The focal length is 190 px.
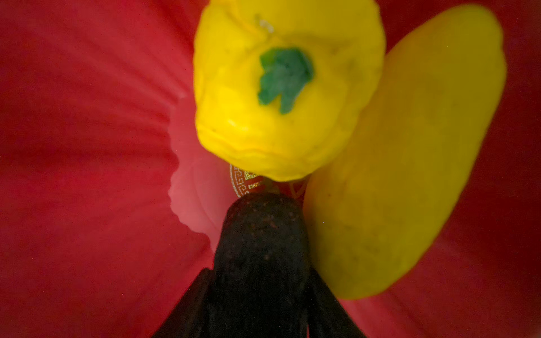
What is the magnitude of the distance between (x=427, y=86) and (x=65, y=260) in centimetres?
15.6

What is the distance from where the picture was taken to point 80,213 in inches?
3.43

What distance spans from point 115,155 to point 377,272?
5.11 inches

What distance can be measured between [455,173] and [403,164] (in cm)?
1.5

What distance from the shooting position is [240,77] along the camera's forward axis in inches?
1.98

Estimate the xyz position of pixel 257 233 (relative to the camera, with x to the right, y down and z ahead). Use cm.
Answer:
(-0.2, 2.4, 7.6)

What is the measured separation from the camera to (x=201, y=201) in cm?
11.7

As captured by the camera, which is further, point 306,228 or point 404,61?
point 306,228

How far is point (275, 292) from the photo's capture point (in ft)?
0.225

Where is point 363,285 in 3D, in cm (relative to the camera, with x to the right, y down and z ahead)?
(4.1, 4.5, 7.7)

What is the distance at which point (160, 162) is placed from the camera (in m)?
0.109

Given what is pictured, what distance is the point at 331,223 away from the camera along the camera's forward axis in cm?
7.9

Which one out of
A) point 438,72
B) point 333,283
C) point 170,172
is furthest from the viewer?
point 170,172

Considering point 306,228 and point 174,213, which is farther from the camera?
point 174,213

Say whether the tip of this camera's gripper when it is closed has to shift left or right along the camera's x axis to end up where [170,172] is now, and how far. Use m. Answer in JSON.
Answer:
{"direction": "left", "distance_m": 0.053}

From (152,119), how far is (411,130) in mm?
117

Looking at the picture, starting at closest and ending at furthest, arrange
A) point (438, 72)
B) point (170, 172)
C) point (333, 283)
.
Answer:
point (438, 72) < point (333, 283) < point (170, 172)

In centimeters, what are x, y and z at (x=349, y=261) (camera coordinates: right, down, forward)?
(3.5, 3.5, 7.7)

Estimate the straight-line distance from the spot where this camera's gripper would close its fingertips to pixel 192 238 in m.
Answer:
0.050

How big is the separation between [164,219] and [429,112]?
0.133 m

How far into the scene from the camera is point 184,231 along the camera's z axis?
119mm

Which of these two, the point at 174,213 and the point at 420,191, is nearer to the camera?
the point at 420,191

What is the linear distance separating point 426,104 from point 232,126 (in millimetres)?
62

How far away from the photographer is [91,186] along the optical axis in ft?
0.297

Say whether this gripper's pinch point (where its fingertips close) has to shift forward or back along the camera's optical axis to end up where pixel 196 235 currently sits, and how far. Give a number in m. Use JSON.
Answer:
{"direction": "forward", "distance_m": 0.025}

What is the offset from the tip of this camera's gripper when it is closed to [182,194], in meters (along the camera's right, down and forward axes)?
(-0.048, -0.035, 0.021)

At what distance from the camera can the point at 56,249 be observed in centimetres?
8.1
